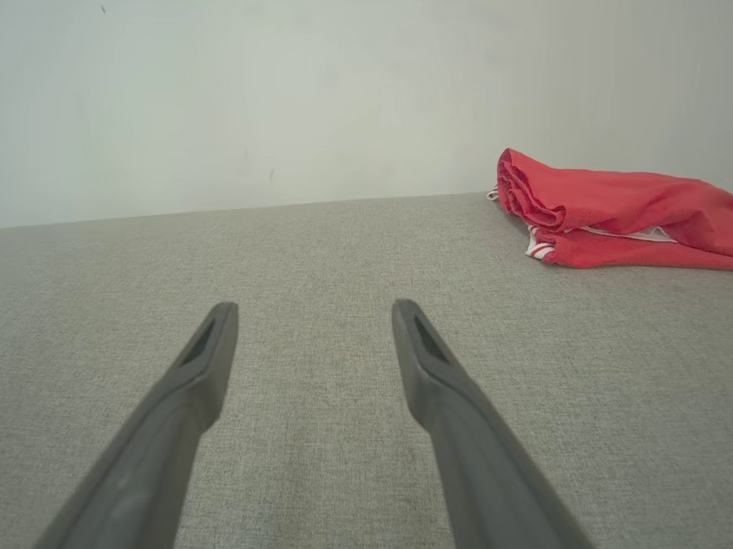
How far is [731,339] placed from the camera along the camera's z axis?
0.235 metres

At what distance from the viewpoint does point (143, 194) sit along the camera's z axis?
60.8 centimetres

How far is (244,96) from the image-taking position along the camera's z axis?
21.67 inches

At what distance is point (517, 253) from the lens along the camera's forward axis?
320mm

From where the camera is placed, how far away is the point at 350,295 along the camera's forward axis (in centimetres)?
27.6

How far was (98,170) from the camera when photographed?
0.588 meters

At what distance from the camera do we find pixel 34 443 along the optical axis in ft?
0.599

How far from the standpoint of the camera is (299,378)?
0.703ft

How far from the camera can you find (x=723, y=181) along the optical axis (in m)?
0.615

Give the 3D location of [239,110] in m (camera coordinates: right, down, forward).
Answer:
(-0.183, -0.240, 0.558)

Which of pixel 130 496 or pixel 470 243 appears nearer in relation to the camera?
pixel 130 496

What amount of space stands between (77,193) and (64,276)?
0.379m

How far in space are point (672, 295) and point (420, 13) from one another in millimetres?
446

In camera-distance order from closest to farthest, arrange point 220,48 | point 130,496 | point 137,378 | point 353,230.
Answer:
point 130,496 < point 137,378 < point 353,230 < point 220,48

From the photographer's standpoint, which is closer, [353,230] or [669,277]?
[669,277]

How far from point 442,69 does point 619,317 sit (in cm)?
42.5

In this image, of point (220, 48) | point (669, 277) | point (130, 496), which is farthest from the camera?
point (220, 48)

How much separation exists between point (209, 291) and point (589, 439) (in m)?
0.257

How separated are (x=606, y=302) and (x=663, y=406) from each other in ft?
0.271

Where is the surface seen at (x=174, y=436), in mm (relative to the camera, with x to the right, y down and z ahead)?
(-35, 30, 66)

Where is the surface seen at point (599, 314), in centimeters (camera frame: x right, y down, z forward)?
(14.8, 2.6, 25.4)

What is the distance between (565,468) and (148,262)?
34.3cm

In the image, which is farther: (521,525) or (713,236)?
(713,236)
